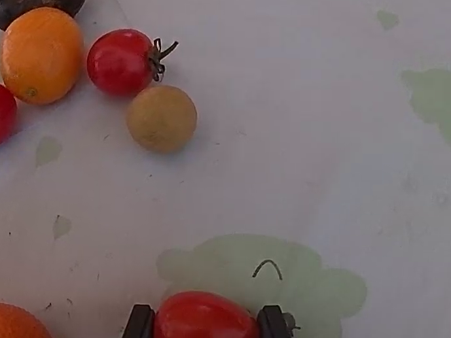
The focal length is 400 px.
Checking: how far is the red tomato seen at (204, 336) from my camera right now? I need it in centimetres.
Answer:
Approximately 10.4 cm.
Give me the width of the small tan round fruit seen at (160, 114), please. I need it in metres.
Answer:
Looks like 0.023 m.
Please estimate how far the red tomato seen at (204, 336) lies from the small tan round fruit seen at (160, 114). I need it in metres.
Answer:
Just about 0.069 m.
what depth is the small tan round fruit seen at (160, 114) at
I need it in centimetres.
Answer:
12.5 cm from the camera.
